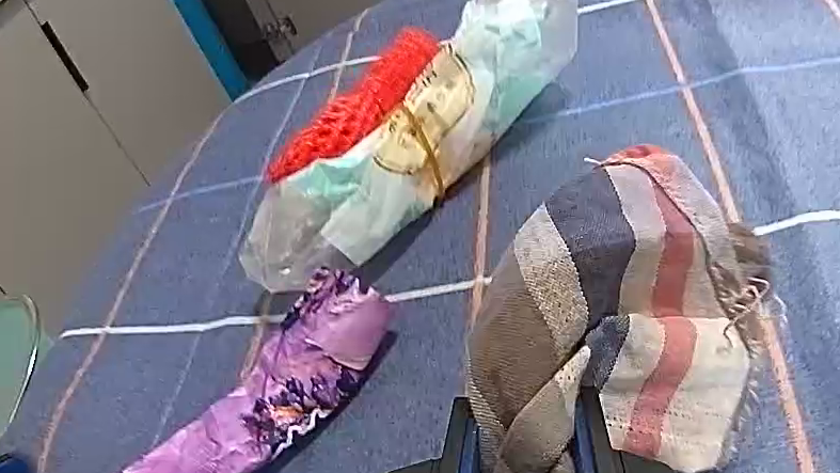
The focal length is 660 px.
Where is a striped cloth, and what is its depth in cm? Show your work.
Location: (628, 292)
Edges: (481, 308), (744, 391)
Size in the image = sqrt((744 - 481)^2 + (391 - 308)^2) = 276 px
Actual size ≈ 5.4 cm
Depth = focal length * actual size / size in the image = 660 * 5.4 / 276 = 12.9 cm
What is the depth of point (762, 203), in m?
0.21
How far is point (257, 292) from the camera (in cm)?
25.9
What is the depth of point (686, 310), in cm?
12.5
